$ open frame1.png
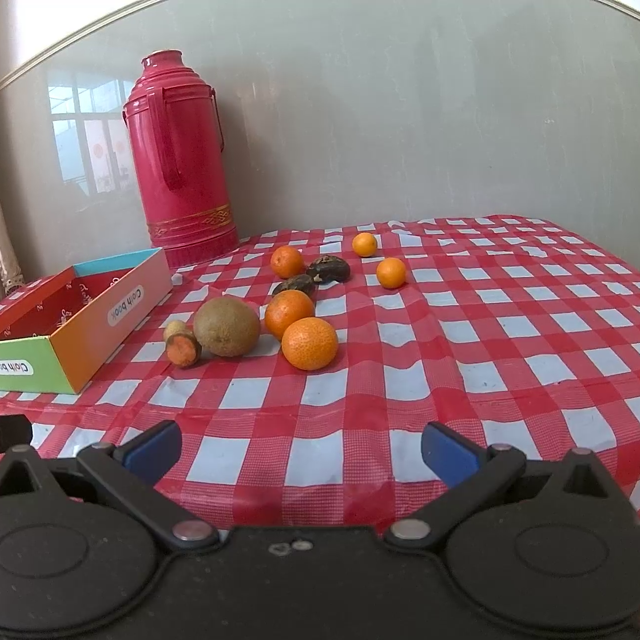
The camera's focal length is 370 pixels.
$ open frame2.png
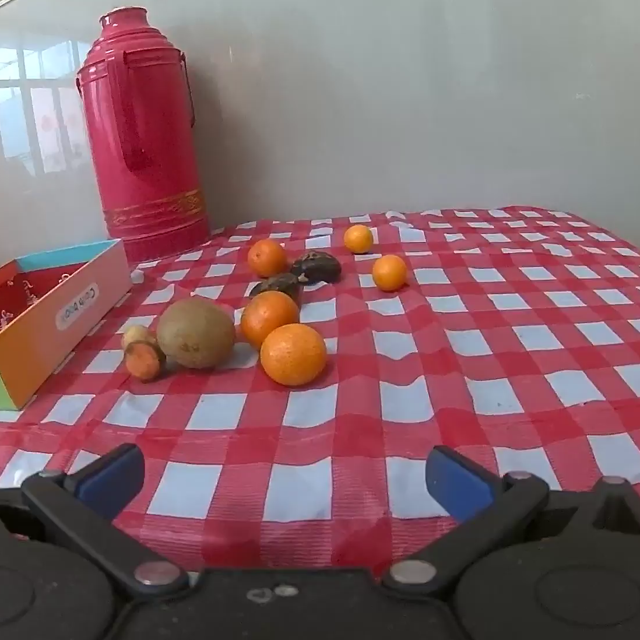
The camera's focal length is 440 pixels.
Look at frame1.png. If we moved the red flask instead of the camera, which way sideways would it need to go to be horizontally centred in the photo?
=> right
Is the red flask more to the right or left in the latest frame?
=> left
